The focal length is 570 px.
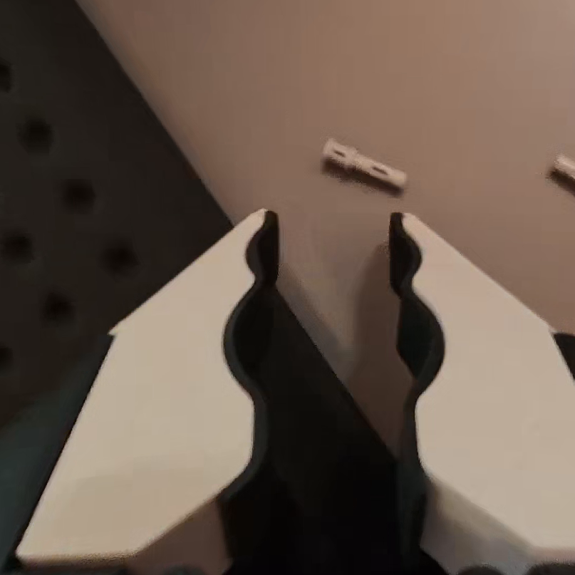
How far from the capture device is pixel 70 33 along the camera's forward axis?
174mm

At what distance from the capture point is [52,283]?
0.549ft

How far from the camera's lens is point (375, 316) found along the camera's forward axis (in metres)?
0.17

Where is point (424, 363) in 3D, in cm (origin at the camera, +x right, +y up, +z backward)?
(2.5, -1.4, -10.3)

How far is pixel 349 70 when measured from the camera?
6.49 inches

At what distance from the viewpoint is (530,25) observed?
0.15m

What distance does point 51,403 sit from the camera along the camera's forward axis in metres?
0.09

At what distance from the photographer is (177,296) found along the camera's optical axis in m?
0.10

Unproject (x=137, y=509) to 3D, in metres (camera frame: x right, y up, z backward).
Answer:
(-0.017, -0.026, -0.070)

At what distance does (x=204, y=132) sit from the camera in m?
0.18

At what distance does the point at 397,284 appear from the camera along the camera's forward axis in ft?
0.42
